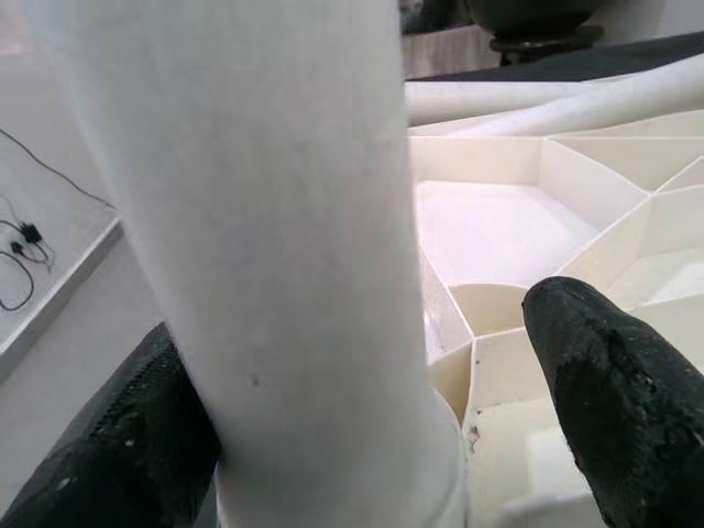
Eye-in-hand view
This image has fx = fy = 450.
Question: Looking at this photo, what's the depth of the spot at pixel x=660, y=389?
Answer: 2.5 in

Question: Guess how far the spot at pixel x=633, y=108 is from the lens.
Answer: 12.0 in

Question: Report the depth value at the spot at pixel x=139, y=507.
Answer: 2.4 in

Question: Tell me the distance between the camera and the spot at pixel x=206, y=361.
Answer: 2.5 in

Question: What distance separates the spot at pixel x=171, y=479 from the camera?
Answer: 2.6 in

Question: distance from camera to the spot at pixel x=394, y=252?
Answer: 2.4 in

